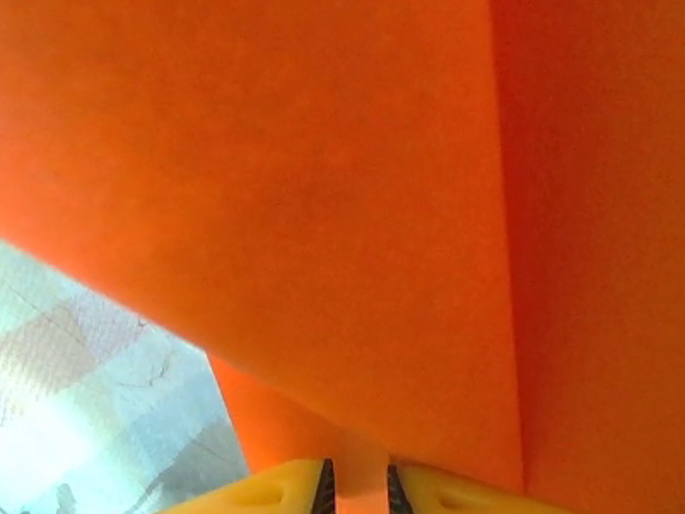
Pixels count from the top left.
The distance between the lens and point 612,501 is 69 millimeters.
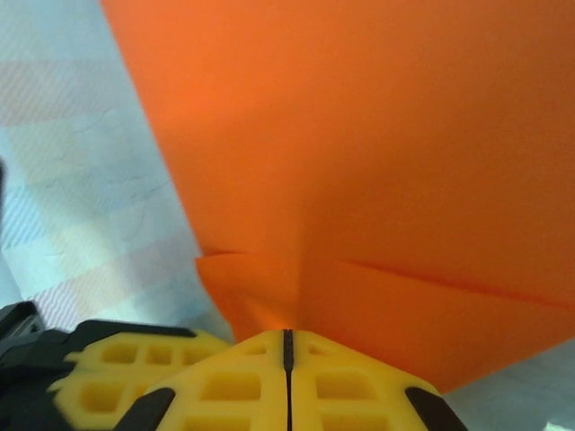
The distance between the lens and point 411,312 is 71 millimeters.
